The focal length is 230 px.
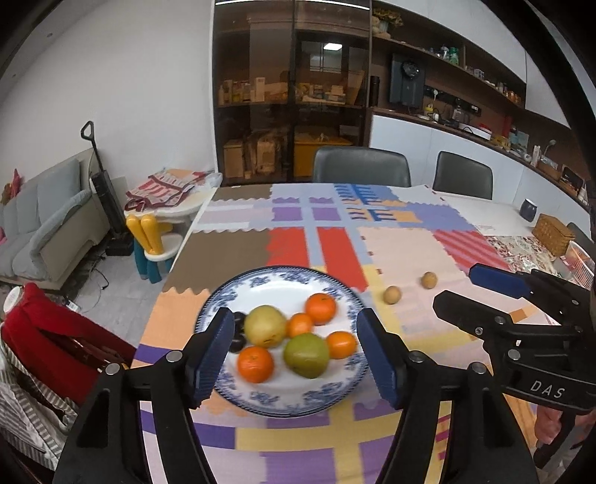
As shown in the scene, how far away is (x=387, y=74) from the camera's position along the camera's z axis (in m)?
1.123

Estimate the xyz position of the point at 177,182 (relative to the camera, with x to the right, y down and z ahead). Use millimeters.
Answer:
(-736, -444, 1247)

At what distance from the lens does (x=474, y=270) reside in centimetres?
14.0

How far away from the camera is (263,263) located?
37.5 centimetres

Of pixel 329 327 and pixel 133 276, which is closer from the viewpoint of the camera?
pixel 329 327

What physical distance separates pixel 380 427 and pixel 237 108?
1.425 m

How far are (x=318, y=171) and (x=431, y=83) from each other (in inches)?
56.64

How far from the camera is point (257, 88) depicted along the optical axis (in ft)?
3.279

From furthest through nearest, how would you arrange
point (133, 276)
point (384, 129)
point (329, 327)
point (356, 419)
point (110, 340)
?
point (133, 276) > point (384, 129) > point (110, 340) > point (329, 327) > point (356, 419)

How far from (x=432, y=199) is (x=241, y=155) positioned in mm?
1055

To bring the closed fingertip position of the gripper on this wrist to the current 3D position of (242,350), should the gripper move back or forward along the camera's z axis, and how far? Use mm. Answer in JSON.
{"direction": "forward", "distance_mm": 87}

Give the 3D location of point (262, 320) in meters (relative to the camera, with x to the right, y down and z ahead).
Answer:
(-0.034, 0.070, 0.231)

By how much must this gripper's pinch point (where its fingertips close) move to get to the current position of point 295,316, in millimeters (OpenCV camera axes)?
(1, 38, 125)

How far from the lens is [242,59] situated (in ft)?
3.009

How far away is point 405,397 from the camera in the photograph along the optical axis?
6.0cm

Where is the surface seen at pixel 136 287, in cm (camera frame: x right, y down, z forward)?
(-105.0, 22.5, 124.4)

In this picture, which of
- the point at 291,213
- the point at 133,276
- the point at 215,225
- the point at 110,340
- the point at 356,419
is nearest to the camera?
the point at 356,419

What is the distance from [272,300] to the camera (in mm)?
308

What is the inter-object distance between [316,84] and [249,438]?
1548 mm

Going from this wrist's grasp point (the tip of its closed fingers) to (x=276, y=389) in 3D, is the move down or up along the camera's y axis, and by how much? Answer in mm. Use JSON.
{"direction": "down", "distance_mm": 106}

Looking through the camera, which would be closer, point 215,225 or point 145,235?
point 215,225

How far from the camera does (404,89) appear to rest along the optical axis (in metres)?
1.129

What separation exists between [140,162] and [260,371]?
1816mm

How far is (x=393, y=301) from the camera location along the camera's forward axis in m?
0.298

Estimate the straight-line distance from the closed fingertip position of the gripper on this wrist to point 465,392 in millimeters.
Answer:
100

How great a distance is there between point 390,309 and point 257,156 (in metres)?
1.237

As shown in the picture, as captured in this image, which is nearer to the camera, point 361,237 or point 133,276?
point 361,237
